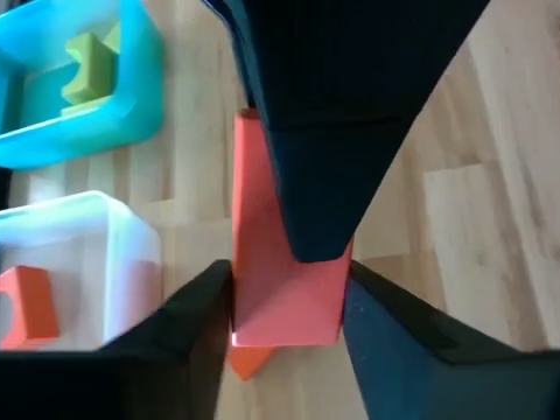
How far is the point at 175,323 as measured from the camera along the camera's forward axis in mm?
67

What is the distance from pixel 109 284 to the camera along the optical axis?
21.1cm

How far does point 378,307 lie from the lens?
0.08 meters

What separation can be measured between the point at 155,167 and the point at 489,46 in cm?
25.3

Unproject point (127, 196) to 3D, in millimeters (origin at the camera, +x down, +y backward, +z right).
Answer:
(-11, -305, -126)

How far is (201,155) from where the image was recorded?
295 mm

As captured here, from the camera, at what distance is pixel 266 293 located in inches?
3.69

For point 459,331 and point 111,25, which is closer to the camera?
point 459,331

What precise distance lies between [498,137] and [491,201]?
0.133 feet

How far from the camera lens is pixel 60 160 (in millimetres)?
328

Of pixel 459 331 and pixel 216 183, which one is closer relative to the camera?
pixel 459 331

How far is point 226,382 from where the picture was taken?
0.24 meters

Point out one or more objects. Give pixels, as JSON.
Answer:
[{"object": "bar", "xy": [279, 233]}]

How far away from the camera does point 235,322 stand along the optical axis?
0.314 ft

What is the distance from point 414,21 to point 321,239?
0.05m

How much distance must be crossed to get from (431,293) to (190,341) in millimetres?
193

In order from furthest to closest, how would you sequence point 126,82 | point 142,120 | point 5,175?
point 5,175 > point 142,120 > point 126,82

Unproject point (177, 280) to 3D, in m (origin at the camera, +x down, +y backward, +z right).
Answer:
(0.052, -0.272, -0.075)
